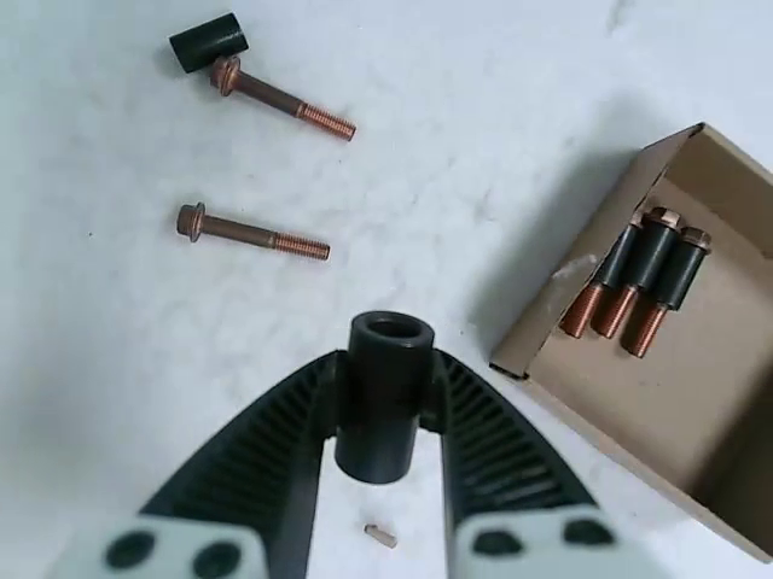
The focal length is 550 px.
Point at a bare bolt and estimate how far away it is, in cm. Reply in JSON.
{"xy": [251, 232], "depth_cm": 26.5}
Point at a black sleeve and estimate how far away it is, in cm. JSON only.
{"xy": [384, 410], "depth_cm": 12.4}
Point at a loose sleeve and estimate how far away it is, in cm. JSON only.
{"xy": [208, 45], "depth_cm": 25.6}
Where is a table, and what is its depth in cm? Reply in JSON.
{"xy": [109, 363], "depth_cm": 26.7}
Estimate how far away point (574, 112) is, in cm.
29.1
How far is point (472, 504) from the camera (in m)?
0.09
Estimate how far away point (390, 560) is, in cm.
28.1
